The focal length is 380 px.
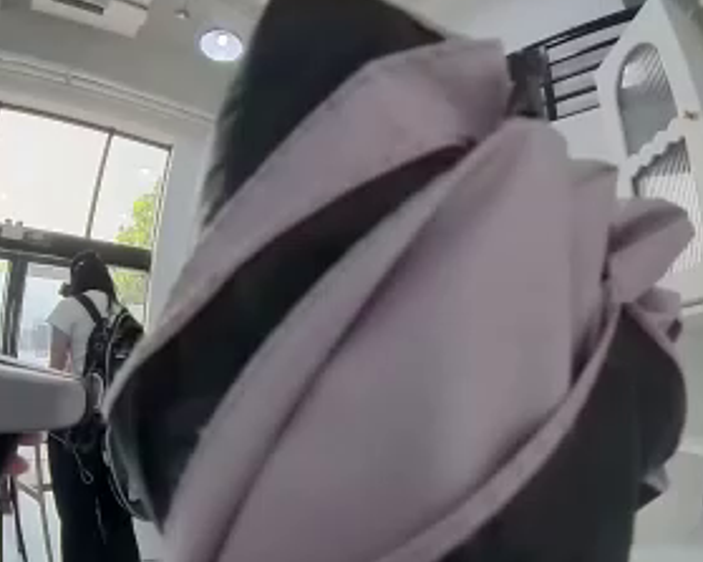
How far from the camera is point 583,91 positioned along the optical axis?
2194mm

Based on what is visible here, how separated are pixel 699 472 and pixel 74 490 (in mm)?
1849

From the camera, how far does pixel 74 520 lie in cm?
103.0

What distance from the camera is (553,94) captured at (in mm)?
2356

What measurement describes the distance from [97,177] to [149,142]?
3.112 feet

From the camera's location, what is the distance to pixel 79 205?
484.4 centimetres

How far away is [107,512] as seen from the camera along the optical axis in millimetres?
1087

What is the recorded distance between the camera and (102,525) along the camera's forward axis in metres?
1.062

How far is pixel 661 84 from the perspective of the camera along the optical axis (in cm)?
53.5

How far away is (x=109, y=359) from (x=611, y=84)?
1.638 meters

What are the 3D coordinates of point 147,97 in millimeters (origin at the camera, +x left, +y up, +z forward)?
(2693, 2587, 4847)

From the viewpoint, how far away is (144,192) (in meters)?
5.444

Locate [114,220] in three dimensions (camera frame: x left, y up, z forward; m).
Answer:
(3.360, 0.997, 5.138)

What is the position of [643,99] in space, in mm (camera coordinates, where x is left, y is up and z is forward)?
(-512, 356, 590)

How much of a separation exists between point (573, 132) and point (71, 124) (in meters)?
6.041

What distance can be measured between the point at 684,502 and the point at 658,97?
74.7 centimetres

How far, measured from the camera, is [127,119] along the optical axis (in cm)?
507.2
